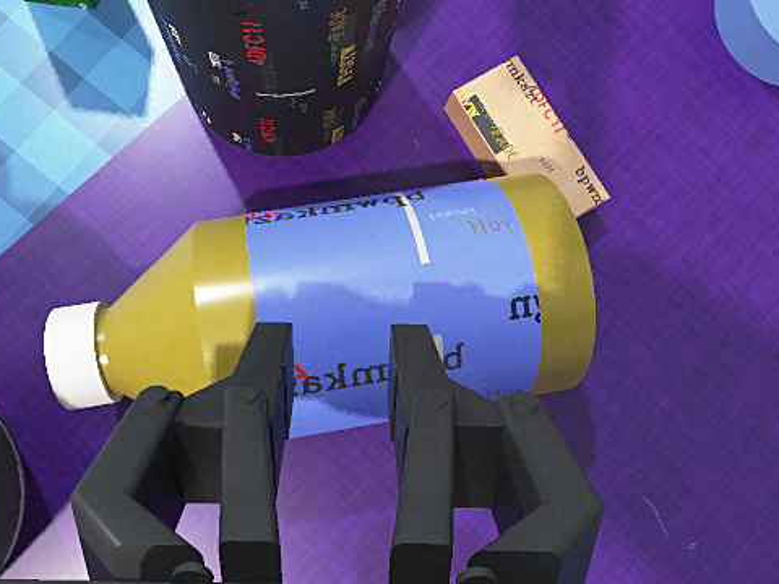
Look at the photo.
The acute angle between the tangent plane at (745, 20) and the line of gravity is 0 degrees.
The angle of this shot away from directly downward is 11 degrees.
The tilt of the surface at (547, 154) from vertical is 90 degrees.
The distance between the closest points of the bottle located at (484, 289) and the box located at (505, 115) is 0.006 m.
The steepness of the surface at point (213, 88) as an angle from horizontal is 90 degrees.
